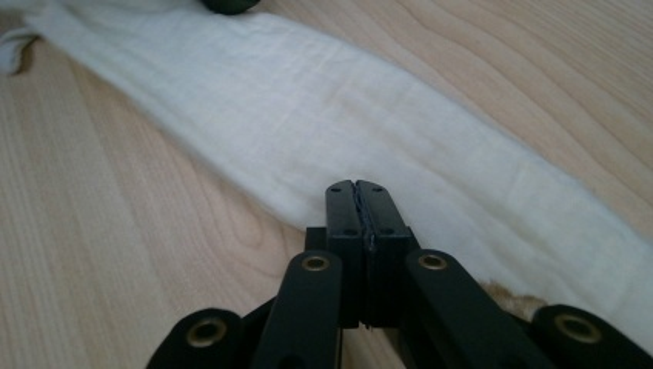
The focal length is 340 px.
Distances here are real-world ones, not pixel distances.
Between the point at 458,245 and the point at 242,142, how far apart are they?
0.083 meters

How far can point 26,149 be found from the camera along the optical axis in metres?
0.139

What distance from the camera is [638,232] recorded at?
10.9 centimetres

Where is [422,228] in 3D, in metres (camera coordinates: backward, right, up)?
(-0.108, 0.031, -0.014)

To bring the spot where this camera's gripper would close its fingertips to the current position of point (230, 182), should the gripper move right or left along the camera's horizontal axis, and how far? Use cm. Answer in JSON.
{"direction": "left", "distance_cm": 4.4}

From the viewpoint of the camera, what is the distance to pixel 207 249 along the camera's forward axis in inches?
4.54

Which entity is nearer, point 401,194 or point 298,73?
point 401,194

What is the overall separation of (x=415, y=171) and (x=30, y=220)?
0.143m

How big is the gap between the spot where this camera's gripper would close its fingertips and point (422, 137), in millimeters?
38

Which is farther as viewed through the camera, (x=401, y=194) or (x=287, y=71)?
(x=287, y=71)

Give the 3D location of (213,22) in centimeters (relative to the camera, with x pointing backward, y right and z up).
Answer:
(-14.5, -4.9, 7.1)

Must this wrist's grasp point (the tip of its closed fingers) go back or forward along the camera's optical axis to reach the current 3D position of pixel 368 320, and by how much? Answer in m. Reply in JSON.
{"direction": "back", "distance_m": 0.035}

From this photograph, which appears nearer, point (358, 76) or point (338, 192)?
point (338, 192)

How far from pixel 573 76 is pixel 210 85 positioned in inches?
5.80

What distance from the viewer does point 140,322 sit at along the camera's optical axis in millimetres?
107

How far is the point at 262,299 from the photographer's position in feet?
0.353

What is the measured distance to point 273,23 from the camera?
0.483ft

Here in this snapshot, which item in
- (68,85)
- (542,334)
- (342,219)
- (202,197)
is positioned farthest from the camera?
(68,85)

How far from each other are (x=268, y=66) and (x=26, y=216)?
109 millimetres

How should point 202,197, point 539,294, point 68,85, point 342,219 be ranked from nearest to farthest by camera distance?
point 342,219 < point 539,294 < point 202,197 < point 68,85

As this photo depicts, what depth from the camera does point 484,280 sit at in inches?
4.16

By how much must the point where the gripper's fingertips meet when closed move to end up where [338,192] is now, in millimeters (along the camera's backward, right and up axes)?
(19, -5, 4)

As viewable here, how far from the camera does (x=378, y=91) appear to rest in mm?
133

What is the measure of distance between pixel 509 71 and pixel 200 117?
12.8 cm

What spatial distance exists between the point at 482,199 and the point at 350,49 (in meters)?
0.080

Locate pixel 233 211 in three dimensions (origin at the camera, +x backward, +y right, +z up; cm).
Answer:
(-12.0, -3.3, -1.0)

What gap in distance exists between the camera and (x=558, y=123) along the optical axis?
12.7 centimetres
